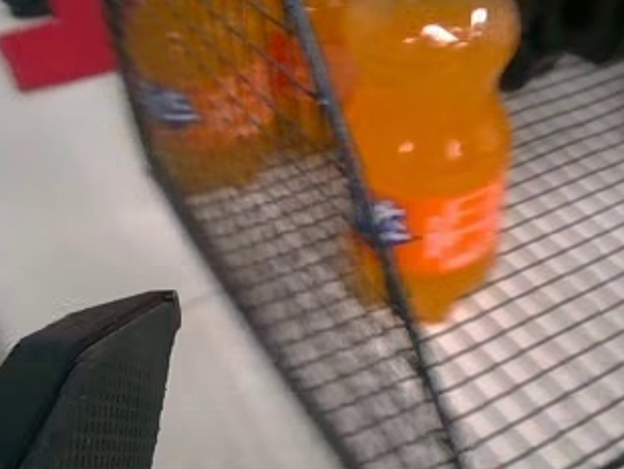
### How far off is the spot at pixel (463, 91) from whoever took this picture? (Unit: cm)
About 25.0 centimeters

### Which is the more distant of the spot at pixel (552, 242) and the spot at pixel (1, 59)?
The spot at pixel (1, 59)

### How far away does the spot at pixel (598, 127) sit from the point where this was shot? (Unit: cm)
About 39.4 centimeters

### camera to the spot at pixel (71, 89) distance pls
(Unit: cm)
About 46.3 centimeters

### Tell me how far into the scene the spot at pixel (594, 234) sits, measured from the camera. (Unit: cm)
About 33.6 centimeters

